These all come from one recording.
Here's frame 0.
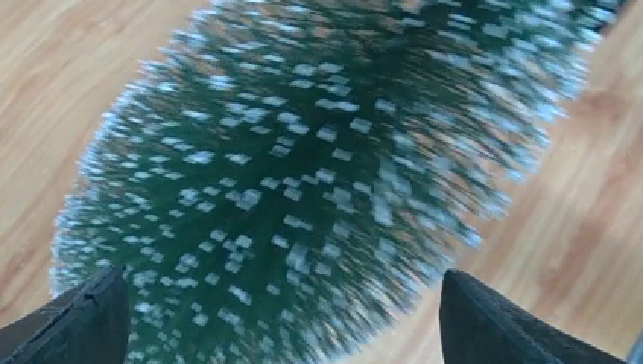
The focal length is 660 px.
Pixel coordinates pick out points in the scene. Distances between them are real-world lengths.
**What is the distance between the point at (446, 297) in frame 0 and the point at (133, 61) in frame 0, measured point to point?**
Roughly 39.3 cm.

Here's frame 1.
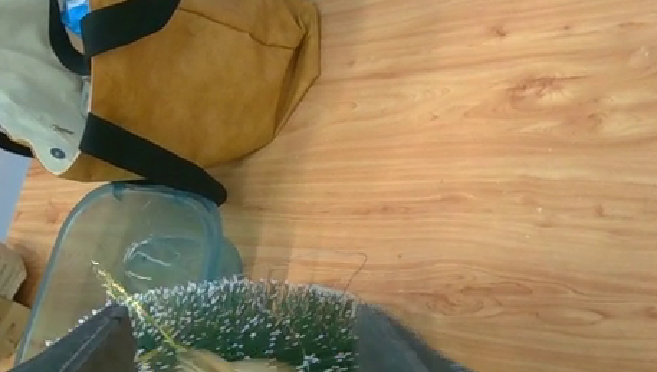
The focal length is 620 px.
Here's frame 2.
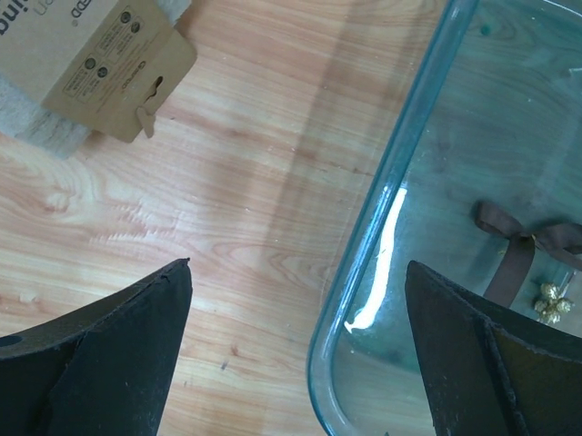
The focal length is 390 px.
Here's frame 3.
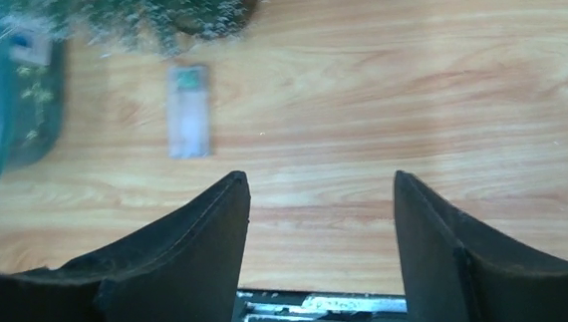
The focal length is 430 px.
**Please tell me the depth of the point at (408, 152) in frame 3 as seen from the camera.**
Roughly 32.0 cm.

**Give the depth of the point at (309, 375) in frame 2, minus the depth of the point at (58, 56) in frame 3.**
-19.0 cm.

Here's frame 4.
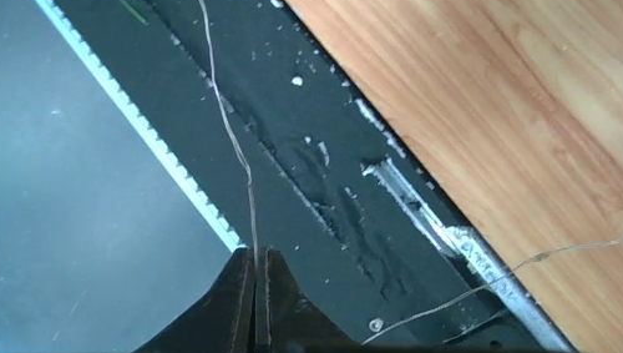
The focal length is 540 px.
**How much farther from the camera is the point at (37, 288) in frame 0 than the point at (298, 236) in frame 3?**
7.4 cm.

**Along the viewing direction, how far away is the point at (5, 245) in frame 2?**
Roughly 27.5 cm.

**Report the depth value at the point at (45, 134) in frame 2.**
Roughly 20.5 cm.

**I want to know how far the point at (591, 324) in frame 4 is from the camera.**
Roughly 27.9 cm.

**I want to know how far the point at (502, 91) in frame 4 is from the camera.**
Roughly 26.9 cm.

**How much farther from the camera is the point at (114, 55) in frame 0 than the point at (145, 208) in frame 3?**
8.0 cm.

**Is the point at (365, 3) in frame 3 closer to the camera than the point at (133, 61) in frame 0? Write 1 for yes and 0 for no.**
1

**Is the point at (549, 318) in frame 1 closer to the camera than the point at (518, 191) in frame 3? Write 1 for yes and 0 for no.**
0

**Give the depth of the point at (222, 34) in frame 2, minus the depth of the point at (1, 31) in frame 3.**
-7.6 cm.

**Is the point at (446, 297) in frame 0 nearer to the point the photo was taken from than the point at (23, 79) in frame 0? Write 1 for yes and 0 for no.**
1

